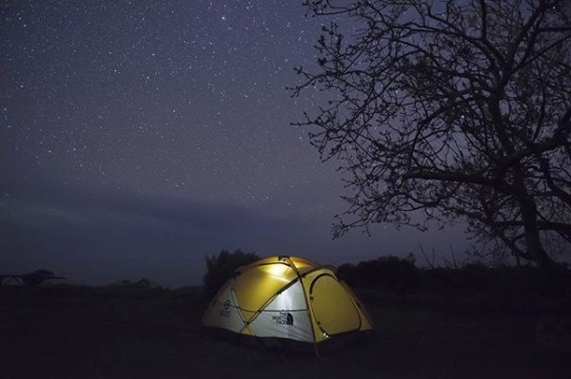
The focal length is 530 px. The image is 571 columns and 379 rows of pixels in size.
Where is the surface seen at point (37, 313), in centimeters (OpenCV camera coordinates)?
(-552, 278, 1174)

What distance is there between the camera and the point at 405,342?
1022 centimetres

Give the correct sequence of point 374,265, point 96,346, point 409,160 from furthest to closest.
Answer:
point 374,265
point 96,346
point 409,160

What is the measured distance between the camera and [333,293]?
34.0 ft

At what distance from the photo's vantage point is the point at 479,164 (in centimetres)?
936

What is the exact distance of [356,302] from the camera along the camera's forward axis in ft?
34.9

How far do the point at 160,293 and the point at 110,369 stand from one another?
8966mm

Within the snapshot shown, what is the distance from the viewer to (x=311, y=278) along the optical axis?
10242 mm

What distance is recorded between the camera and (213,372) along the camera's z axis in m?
7.81

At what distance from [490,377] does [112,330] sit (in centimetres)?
699

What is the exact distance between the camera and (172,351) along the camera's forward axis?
9.00m

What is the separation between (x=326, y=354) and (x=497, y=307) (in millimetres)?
5670

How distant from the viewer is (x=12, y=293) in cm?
1482

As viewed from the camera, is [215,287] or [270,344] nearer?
[270,344]

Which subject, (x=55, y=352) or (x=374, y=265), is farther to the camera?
(x=374, y=265)

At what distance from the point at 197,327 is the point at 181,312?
5.98ft

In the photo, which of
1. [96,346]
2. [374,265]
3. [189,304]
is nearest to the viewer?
[96,346]

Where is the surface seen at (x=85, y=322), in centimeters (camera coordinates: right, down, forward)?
(-420, 280, 1107)

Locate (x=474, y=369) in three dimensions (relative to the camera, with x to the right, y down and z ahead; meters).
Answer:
(2.95, 2.81, 8.25)

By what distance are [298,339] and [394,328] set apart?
9.82 ft

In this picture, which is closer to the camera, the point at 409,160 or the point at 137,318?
the point at 409,160

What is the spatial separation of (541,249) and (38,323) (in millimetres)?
9728

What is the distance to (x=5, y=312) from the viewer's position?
38.1 feet
